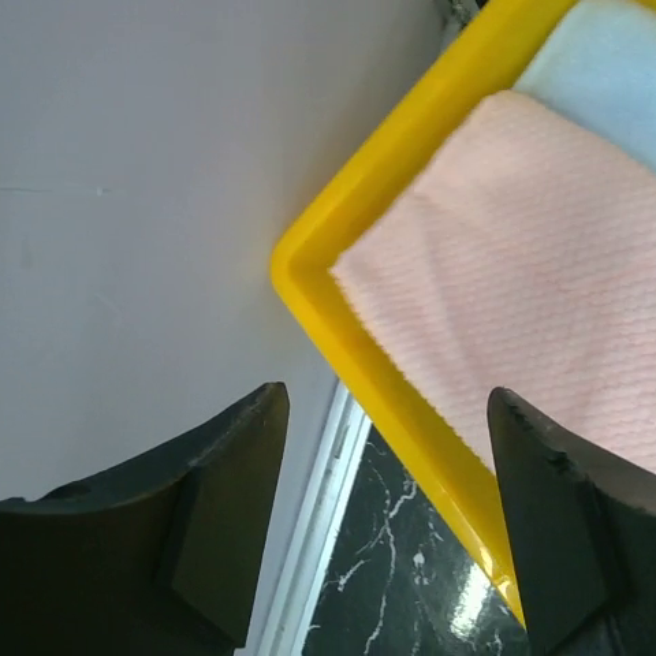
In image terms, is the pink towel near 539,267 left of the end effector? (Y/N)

N

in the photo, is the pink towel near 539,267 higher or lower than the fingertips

higher

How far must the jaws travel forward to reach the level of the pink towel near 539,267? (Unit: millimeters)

~94 mm

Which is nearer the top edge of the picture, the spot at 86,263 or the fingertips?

the spot at 86,263

